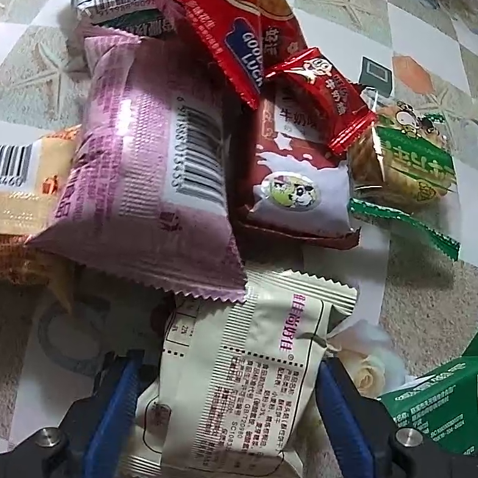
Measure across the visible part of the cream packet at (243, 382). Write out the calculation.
True span ≈ 4.8 cm
Endpoints: (159, 360), (310, 400)
Span in pixels = sqrt((310 - 159)^2 + (400 - 360)^2) = 156 px
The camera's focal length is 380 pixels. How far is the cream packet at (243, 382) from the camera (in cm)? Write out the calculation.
Distance = focal length * true span / span in pixels = 380 * 4.8 / 156 = 11.7 cm
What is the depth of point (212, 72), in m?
0.116
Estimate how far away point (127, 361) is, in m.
0.111
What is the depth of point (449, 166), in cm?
14.6
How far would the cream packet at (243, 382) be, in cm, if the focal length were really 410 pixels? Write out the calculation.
Distance = focal length * true span / span in pixels = 410 * 4.8 / 156 = 12.6 cm
